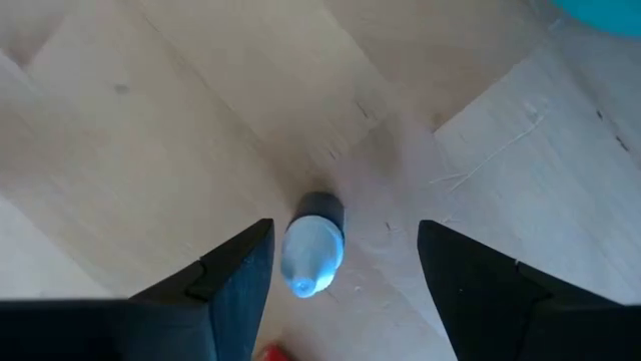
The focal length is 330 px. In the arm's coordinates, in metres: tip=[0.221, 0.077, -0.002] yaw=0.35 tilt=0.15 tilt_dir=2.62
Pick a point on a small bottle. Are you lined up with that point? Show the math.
Small bottle: pixel (314, 236)
Spot straight below the gripper: (350, 233)
Offset right in the picture ≈ -0.009 m
Offset up in the picture ≈ 0.007 m
Picture right, in the arm's axes = (cos(yaw), sin(yaw)) = (cos(0.35), sin(0.35)) = (0.939, 0.343)
Picture up, in the arm's axes = (-sin(yaw), cos(yaw)) = (-0.343, 0.939)
Move = offset right × picture right + offset up × picture up = -0.009 × (0.939, 0.343) + 0.007 × (-0.343, 0.939) = (-0.011, 0.003) m
New position = tip + move = (0.221, 0.077) + (-0.011, 0.003) = (0.210, 0.080) m
Length of the move = √((-0.011)² + 0.003²) = 0.011 m
Lined up (within 0.02 m)? 0.011 < 0.02, so yes
